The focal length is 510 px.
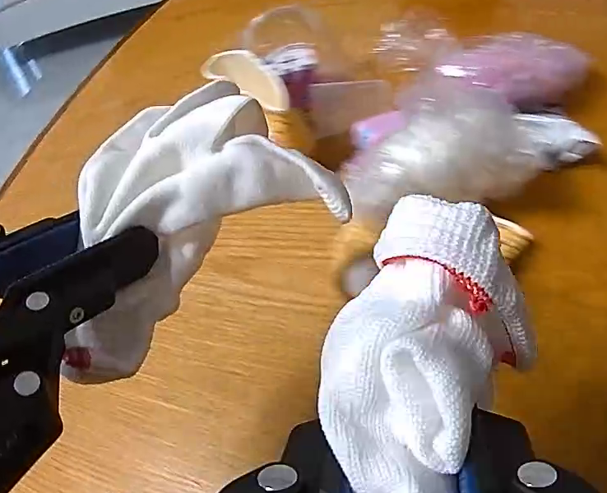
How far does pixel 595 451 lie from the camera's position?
0.644ft

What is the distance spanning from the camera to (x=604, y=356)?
0.732 feet

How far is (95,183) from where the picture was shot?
154 mm

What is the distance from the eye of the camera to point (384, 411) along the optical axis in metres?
0.088

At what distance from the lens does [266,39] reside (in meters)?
0.389

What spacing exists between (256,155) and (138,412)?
0.638 ft

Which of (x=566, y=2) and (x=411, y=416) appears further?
(x=566, y=2)

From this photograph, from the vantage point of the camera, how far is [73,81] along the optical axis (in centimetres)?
197.4

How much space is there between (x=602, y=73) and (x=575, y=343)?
0.860ft

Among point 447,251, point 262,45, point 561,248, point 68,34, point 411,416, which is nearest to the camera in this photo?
point 411,416

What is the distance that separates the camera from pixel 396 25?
14.17 inches

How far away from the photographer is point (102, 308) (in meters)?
0.133

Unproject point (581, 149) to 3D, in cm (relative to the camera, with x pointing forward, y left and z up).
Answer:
(28.4, -17.5, 6.4)

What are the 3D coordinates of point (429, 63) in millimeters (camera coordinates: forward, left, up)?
(345, -88, 135)

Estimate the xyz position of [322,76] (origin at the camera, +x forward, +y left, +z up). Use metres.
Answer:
(0.386, -0.012, 0.134)

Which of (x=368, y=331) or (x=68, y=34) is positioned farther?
(x=68, y=34)

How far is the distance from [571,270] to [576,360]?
57 millimetres

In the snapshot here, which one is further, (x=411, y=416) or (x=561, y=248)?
(x=561, y=248)

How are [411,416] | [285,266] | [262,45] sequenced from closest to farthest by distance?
1. [411,416]
2. [285,266]
3. [262,45]

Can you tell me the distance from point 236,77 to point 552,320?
24.9cm

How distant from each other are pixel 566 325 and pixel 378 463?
0.201m

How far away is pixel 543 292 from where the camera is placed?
256 millimetres

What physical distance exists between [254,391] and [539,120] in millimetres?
249
